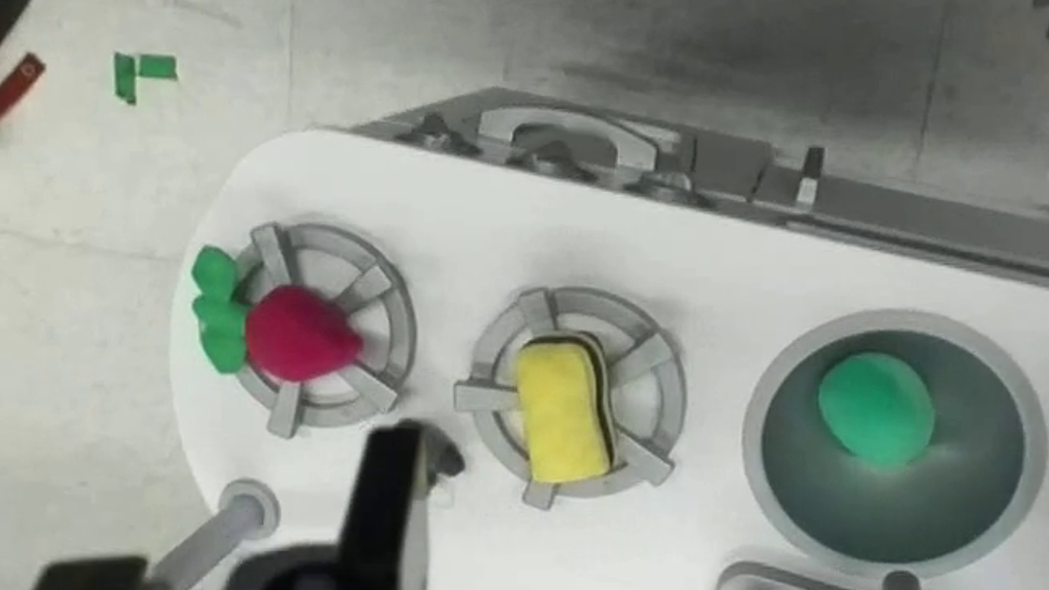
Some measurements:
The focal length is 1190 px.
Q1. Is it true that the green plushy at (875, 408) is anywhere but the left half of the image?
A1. yes

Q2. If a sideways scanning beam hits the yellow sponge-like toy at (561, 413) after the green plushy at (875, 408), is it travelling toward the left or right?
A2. left

